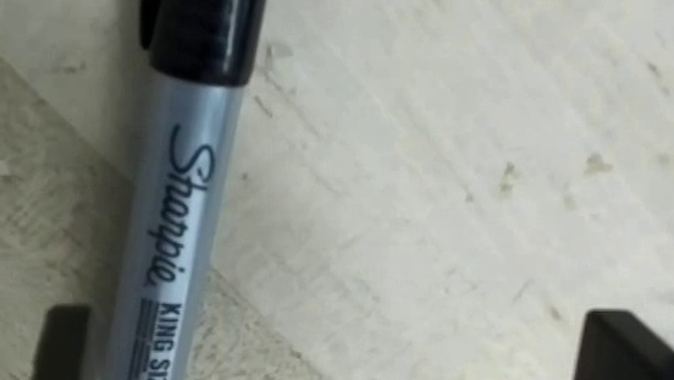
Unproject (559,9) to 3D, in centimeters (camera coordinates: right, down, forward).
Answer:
(5.0, -4.1, 22.3)

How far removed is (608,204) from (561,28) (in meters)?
0.048

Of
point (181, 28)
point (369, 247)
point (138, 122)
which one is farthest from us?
point (369, 247)

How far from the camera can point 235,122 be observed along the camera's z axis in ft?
0.658

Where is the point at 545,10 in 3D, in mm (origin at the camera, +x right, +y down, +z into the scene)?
(46, -41, 222)

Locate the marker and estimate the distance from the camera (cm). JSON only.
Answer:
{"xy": [184, 146], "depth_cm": 19.5}

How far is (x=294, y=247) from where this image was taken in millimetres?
230

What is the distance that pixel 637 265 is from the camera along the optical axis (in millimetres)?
249

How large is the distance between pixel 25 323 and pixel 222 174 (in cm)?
7.0

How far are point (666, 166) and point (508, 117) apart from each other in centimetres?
4.3

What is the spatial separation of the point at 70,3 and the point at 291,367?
0.363ft

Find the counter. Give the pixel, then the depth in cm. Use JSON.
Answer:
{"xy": [420, 109], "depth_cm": 22.4}

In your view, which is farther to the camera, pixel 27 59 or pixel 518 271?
pixel 518 271

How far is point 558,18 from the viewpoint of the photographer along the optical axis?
223 mm

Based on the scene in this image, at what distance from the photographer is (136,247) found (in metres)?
0.204

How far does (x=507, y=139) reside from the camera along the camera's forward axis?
23.1 cm

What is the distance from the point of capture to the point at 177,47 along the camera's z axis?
7.45 inches

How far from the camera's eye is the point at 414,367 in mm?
248

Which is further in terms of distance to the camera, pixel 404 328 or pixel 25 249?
pixel 404 328
